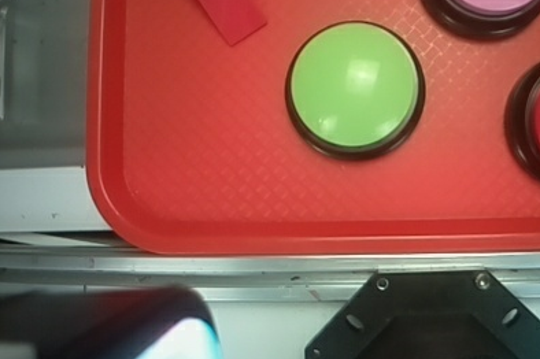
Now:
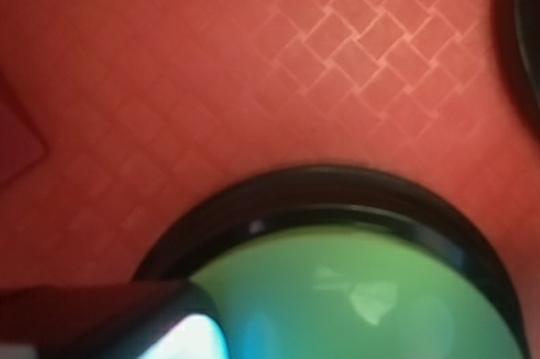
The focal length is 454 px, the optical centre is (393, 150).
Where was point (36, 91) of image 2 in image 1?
[268, 4]
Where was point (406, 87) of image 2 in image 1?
[387, 3]
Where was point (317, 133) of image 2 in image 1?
[356, 18]
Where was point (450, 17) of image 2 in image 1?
out of view
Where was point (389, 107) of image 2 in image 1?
[381, 10]
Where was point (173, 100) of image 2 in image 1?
[311, 8]
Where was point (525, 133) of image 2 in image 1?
[431, 19]
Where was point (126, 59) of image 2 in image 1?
out of view
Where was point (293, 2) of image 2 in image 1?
out of view
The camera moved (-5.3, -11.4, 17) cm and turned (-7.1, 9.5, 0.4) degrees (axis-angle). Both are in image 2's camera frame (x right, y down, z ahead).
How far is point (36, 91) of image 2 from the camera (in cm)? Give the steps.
Same point in image 1: (268, 4)
Lens distortion: too large to triangulate
Depth ≈ 8.6 cm
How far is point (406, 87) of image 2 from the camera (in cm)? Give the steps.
Same point in image 1: (387, 3)
Lens distortion: small
Corrected for the turn = (387, 3) rotated by (7.1, -9.5, -0.4) degrees = (307, -65)
Parallax in y = -65 - 87 = -152 px
Pixels from centre = -65 - 150 = -215 px
Depth = (focal length * move down - pixels from centre * move ahead) / parallax = (454 * (-11.4) - (-215) * 17) / (-152) = (-5175.6 - (-3655)) / (-152) = -1520.6 / (-152) = 10.0 cm
